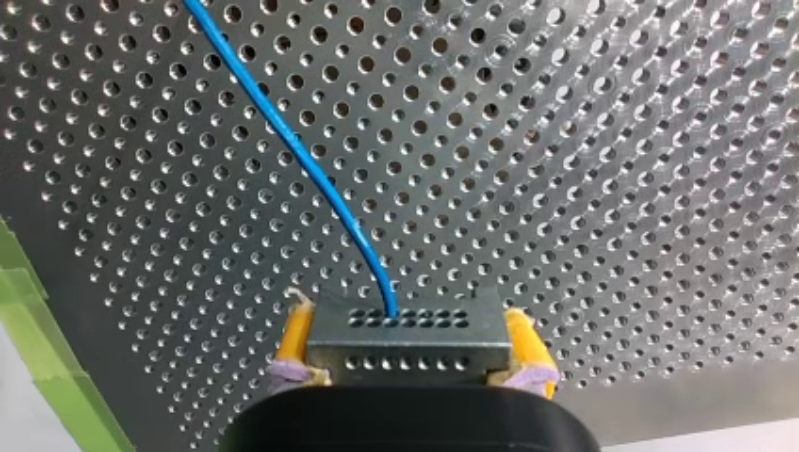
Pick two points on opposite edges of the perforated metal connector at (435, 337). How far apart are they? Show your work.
Real span ≈ 4.0 cm
Edges: (309, 341), (507, 336)
Span in pixels = √((507 − 309)² + (341 − 336)²) = 198 px
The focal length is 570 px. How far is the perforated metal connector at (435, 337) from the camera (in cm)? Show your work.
Depth = focal length × real span ÷ span in pixels = 570 × 4.0 ÷ 198 = 11.5 cm
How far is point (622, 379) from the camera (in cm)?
40.5
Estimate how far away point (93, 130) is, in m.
0.327
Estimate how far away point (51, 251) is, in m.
0.366
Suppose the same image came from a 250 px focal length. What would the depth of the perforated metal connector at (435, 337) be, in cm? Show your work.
Depth = focal length × real span ÷ span in pixels = 250 × 4.0 ÷ 198 = 5.1 cm
